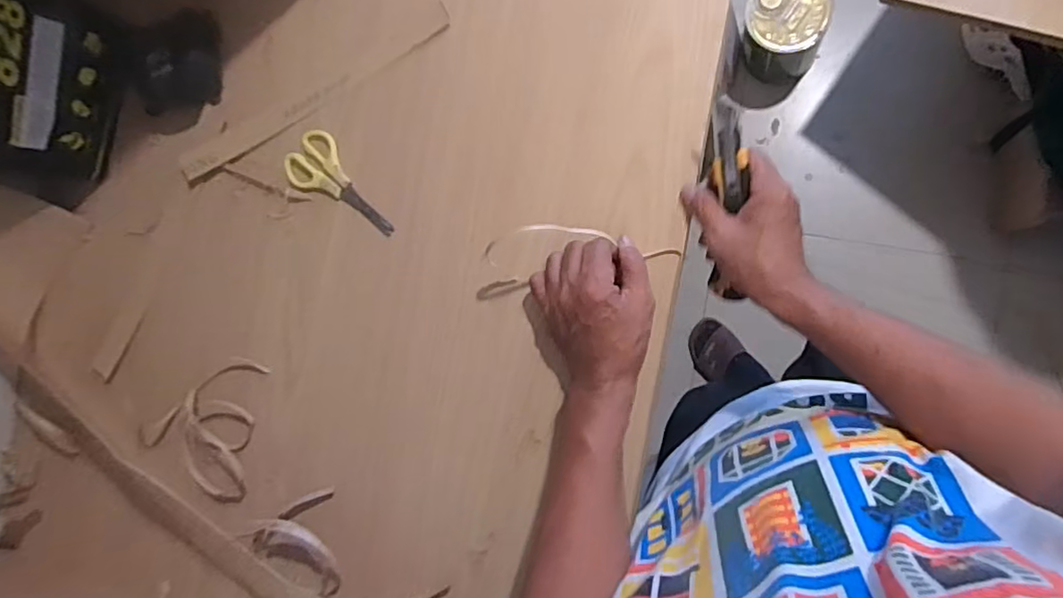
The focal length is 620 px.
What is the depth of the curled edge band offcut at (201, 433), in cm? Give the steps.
Edges: (240, 358), (213, 501)
Real size across the line of sight ~ 14.4 cm
Apparent size = sqrt((240 - 213)**2 + (501 - 358)**2) = 146 px
Depth = focal length * real size / apparent size = 620 * 14.4 / 146 = 61.2 cm
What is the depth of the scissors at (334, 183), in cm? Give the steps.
Edges: (315, 129), (388, 237)
Real size across the line of sight ~ 12.4 cm
Apparent size = sqrt((388 - 315)**2 + (237 - 129)**2) = 130 px
Depth = focal length * real size / apparent size = 620 * 12.4 / 130 = 59.1 cm
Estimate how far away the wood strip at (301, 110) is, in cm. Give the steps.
Edges: (181, 175), (448, 13)
Real size across the line of sight ~ 29.9 cm
Apparent size = sqrt((448 - 181)**2 + (175 - 13)**2) = 312 px
Depth = focal length * real size / apparent size = 620 * 29.9 / 312 = 59.4 cm
